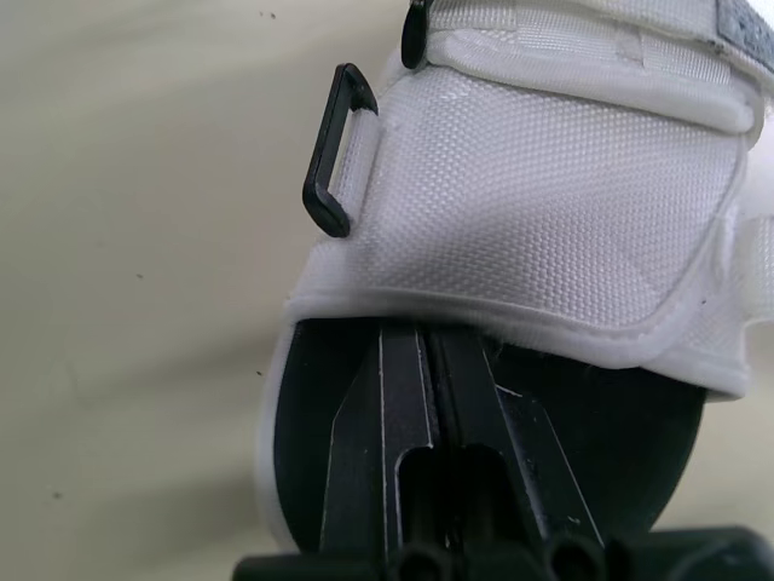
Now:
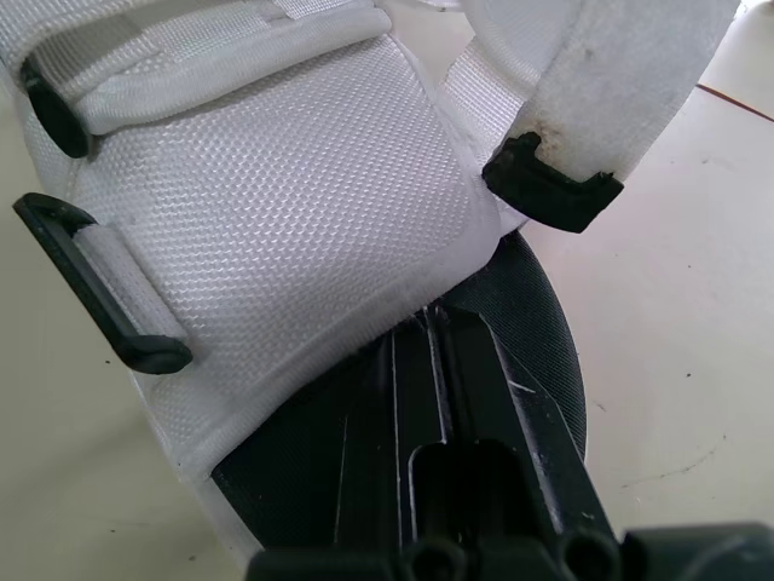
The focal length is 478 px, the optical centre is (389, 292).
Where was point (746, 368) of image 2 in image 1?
out of view
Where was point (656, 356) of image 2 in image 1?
out of view
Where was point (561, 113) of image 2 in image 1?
out of view
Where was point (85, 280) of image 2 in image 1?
moved
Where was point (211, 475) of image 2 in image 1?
on the gripper
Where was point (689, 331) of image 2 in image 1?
out of view
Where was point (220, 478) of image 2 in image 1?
on the gripper
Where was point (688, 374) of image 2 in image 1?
out of view
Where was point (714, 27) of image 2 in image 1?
out of view
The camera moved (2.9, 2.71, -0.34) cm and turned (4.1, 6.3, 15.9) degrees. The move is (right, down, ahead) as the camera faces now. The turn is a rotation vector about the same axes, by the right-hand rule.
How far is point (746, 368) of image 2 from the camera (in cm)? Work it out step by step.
Match in image 1: out of view, so can't triangulate
Depth by eye ≈ 13.2 cm
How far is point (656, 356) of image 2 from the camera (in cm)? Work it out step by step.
Match in image 1: out of view, so can't triangulate
Depth by eye ≈ 13.1 cm
